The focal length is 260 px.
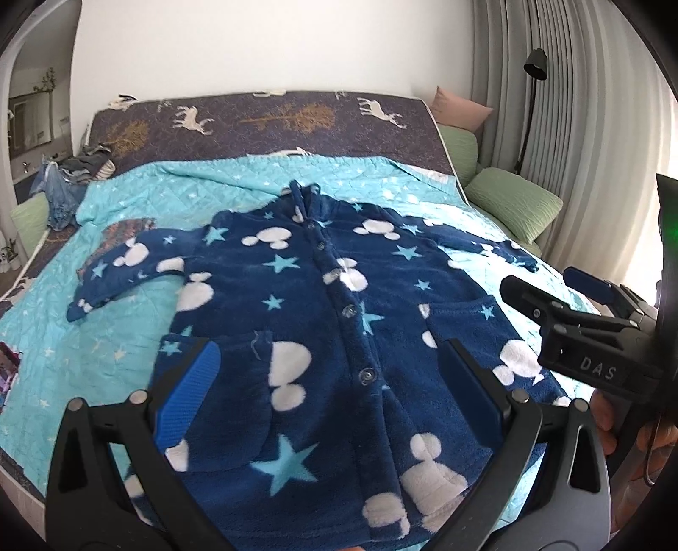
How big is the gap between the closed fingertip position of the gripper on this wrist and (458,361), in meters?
0.066

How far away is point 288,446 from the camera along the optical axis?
155 mm

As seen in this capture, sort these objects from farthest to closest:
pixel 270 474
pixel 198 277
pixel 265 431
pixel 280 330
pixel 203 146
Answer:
pixel 203 146
pixel 198 277
pixel 280 330
pixel 265 431
pixel 270 474

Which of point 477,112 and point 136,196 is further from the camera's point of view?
point 477,112

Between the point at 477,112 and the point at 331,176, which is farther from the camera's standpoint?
the point at 477,112

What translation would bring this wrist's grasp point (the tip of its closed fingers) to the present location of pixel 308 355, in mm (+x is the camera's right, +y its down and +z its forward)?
(-18, 45, 102)

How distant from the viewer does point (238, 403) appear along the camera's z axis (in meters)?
0.177

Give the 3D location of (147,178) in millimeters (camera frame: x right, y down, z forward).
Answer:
(-752, -375, 846)

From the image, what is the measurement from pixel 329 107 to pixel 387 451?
132.0 centimetres

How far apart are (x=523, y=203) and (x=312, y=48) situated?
4.303 ft

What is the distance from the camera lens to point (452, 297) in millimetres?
318

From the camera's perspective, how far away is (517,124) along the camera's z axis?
982mm

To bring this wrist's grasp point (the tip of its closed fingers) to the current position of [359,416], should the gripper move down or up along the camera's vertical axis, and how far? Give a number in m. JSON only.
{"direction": "down", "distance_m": 0.079}

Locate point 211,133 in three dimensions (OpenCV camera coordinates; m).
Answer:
(-0.529, -0.613, 0.985)

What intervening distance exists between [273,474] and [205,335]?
0.157 meters

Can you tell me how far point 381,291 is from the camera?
32.1 centimetres

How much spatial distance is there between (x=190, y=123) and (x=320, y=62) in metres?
0.764

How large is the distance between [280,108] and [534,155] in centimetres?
129.5

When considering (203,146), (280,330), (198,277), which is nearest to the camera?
(280,330)

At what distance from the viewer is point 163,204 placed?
74.9 cm

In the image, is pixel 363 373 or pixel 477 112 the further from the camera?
pixel 477 112

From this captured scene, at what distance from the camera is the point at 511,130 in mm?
1035

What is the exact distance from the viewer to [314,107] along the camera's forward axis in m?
1.090

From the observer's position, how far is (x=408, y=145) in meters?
1.095

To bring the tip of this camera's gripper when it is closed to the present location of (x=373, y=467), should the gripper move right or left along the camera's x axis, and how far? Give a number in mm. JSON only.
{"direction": "right", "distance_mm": 31}

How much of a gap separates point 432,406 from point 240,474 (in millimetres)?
160

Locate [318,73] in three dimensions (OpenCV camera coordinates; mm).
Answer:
(-55, -1062, 1128)
